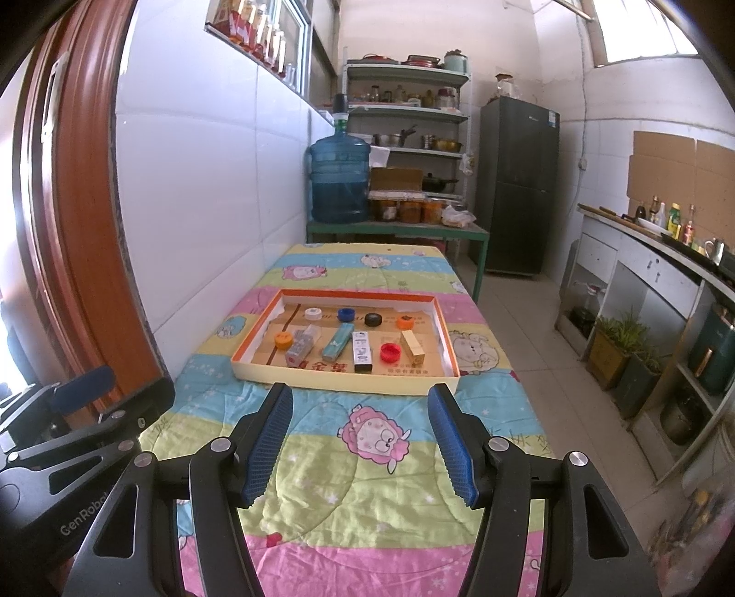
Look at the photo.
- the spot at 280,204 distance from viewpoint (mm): 819
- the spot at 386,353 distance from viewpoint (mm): 416
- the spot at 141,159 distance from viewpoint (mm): 238
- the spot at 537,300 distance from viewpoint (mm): 1781
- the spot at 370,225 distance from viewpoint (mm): 1161
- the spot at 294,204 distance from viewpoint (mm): 967
